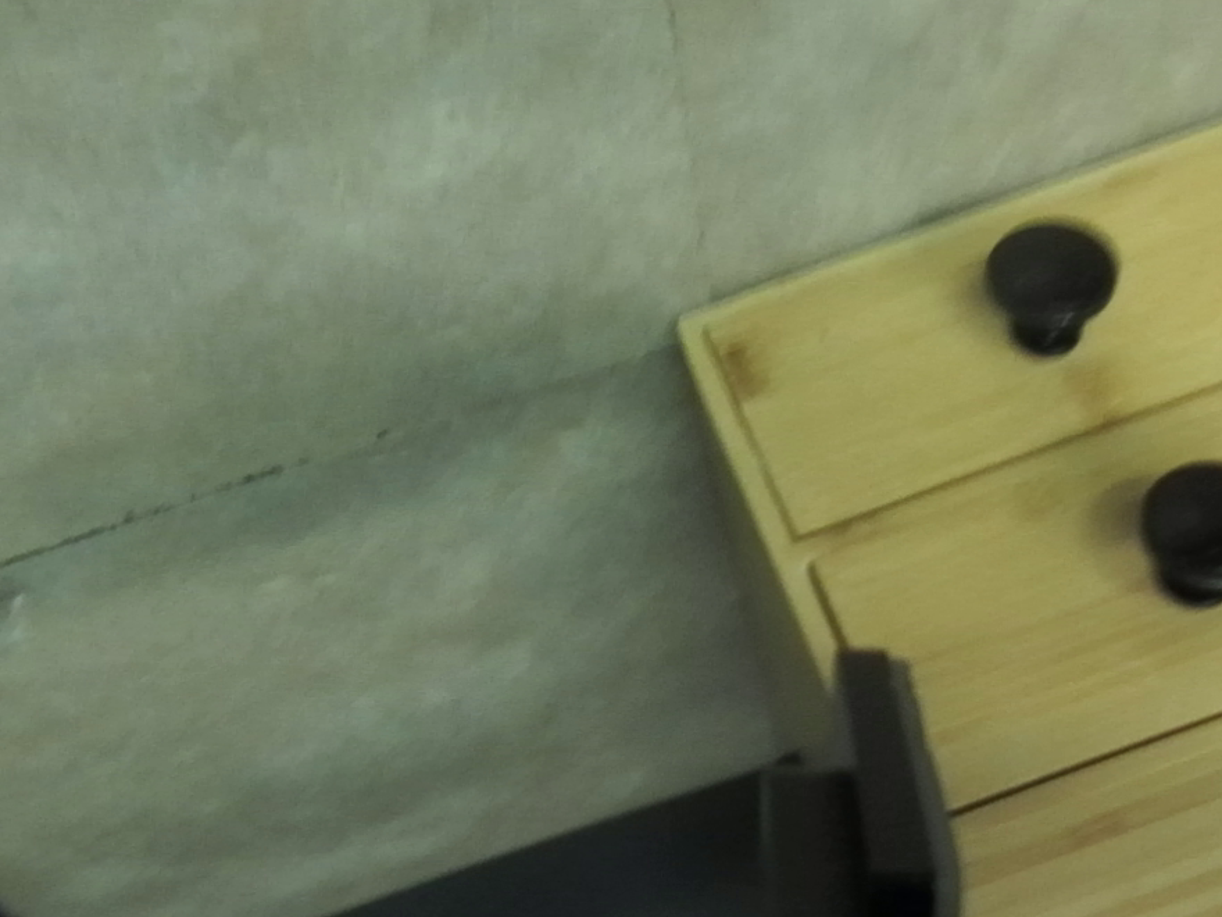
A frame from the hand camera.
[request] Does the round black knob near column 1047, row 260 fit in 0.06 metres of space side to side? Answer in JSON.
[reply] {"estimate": true}
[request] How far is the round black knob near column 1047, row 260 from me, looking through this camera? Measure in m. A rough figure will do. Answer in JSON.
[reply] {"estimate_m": 0.35}
